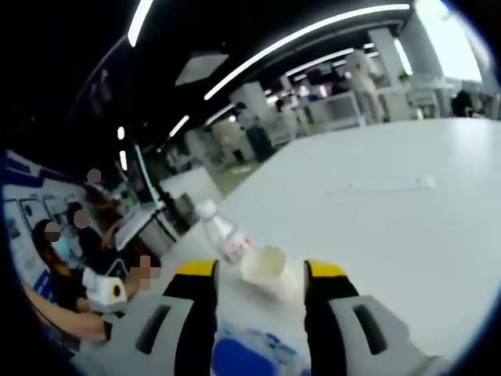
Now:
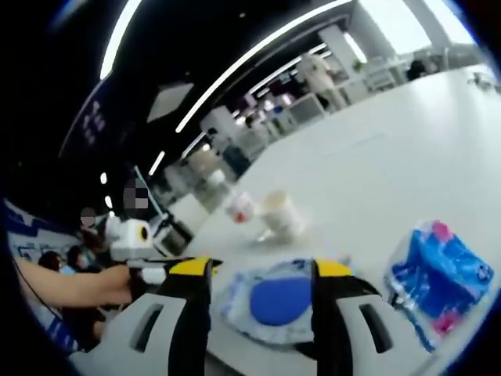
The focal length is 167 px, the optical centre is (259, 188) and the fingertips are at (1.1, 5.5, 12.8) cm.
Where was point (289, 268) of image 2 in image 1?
[261, 339]
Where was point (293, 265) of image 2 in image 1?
[266, 337]
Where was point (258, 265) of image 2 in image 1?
[233, 319]
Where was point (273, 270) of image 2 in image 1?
[245, 333]
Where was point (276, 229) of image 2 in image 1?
[263, 292]
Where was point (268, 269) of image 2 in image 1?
[241, 329]
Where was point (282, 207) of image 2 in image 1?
[273, 281]
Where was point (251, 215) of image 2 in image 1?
[239, 262]
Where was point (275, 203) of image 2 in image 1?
[269, 270]
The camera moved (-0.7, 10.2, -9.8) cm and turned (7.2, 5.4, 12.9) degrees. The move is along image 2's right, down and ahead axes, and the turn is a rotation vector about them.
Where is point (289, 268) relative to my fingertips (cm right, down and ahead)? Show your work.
In image 1: (261, 339)
Lens distortion: too large to triangulate
Depth ≈ 23.3 cm
Right of the camera ≈ 4.6 cm
Down from the camera ≈ 12.3 cm
Offset = (right, down, depth) - fingertips = (4.6, 12.3, 23.3) - (1.1, 5.5, 12.8) = (3.5, 6.8, 10.5) cm
Would the fingertips close on that exact spot? no
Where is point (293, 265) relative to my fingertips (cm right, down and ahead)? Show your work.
In image 1: (266, 337)
Lens distortion: too large to triangulate
Depth ≈ 23.1 cm
Right of the camera ≈ 5.2 cm
Down from the camera ≈ 11.7 cm
Offset = (right, down, depth) - fingertips = (5.2, 11.7, 23.1) - (1.1, 5.5, 12.8) = (4.1, 6.2, 10.3) cm
Would the fingertips close on that exact spot? no
